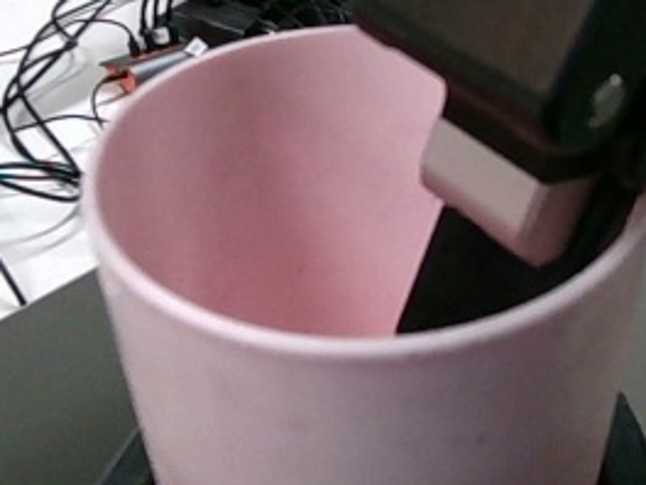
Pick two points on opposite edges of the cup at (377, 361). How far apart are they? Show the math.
Physical size: about 5.5 cm
Endpoints: (123, 361), (622, 361)
Apparent size = 622 - 123 = 499 px
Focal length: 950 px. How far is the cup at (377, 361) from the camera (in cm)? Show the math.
Depth = focal length * physical size / apparent size = 950 * 5.5 / 499 = 10.5 cm
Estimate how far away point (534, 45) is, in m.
0.09
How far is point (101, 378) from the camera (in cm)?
64.0
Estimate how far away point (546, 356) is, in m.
0.10
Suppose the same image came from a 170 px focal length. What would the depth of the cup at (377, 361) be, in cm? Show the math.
Depth = focal length * physical size / apparent size = 170 * 5.5 / 499 = 1.9 cm
